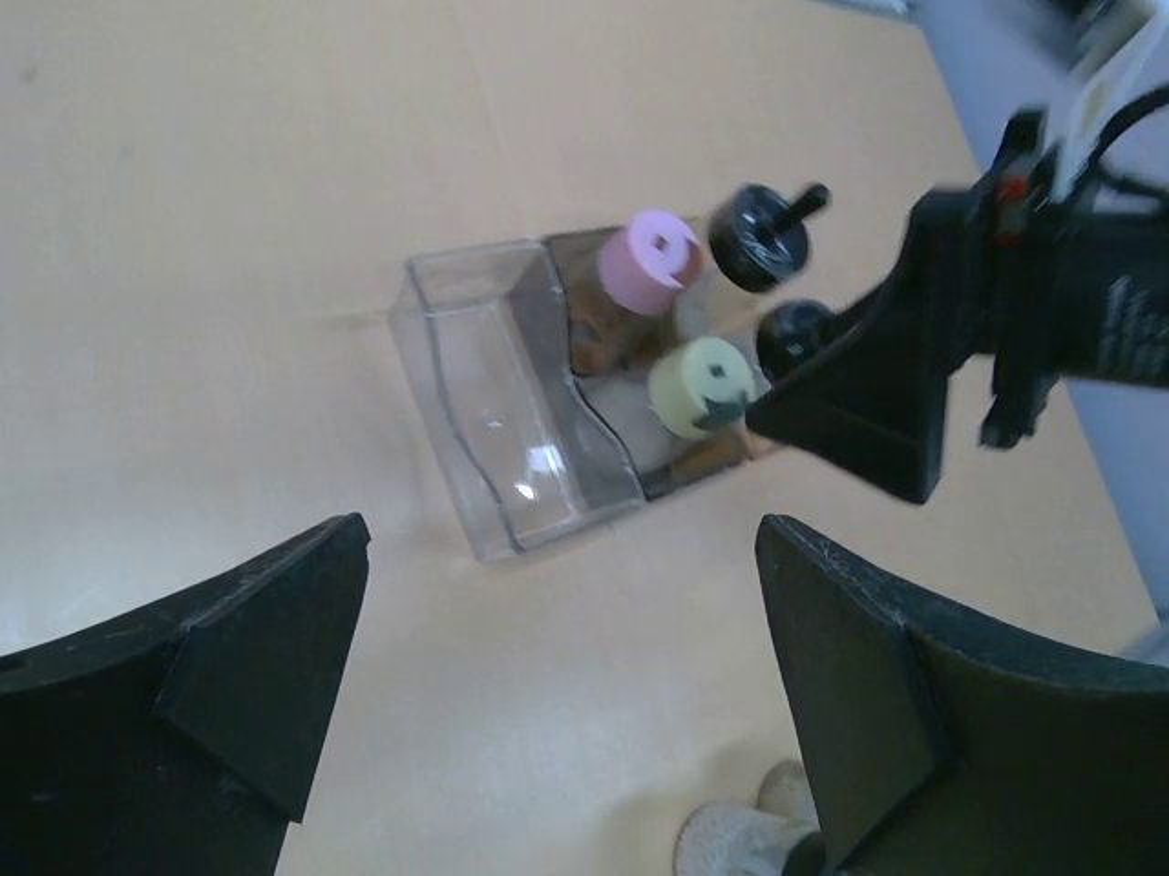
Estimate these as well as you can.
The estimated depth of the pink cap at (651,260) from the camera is 0.372 m.
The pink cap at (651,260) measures 0.057 m across.
